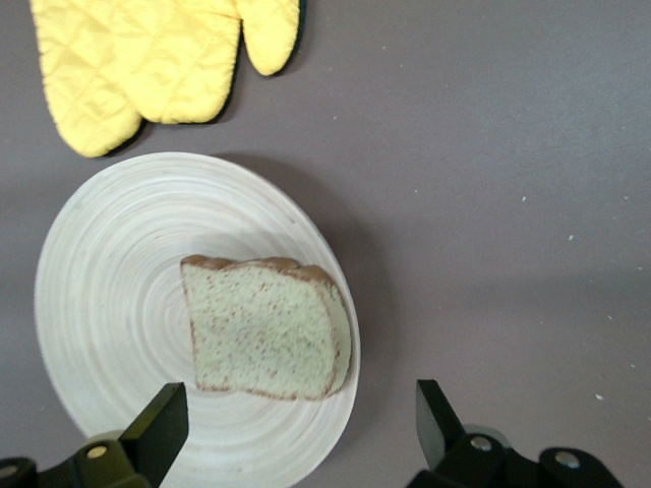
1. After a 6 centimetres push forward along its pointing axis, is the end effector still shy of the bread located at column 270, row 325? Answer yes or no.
yes
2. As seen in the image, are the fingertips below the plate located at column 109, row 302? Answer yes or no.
yes
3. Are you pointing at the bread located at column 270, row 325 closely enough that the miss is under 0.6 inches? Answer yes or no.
no
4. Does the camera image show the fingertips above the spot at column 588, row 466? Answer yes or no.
yes
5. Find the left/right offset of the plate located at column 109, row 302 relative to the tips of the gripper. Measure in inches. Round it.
7 inches left
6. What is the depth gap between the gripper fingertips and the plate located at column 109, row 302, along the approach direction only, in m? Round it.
0.20 metres
